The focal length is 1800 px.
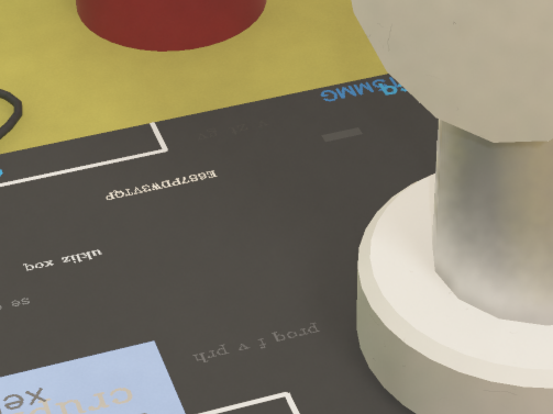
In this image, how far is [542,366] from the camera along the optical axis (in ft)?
1.81

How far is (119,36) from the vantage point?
0.76 metres

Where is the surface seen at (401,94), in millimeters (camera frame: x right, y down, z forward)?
(51, -45, 728)

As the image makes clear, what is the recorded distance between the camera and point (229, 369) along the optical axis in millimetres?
603

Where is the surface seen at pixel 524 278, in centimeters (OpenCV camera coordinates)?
(7.7, 2.2, 55.7)

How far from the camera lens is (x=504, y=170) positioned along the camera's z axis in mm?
535

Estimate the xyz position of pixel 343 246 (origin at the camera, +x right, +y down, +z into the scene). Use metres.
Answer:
(0.024, 0.014, 0.653)

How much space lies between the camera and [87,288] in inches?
25.08

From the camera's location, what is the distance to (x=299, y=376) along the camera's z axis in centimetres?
60.0

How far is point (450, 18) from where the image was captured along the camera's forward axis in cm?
49.8

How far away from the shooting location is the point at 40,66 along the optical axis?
75.0 cm

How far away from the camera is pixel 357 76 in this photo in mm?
741
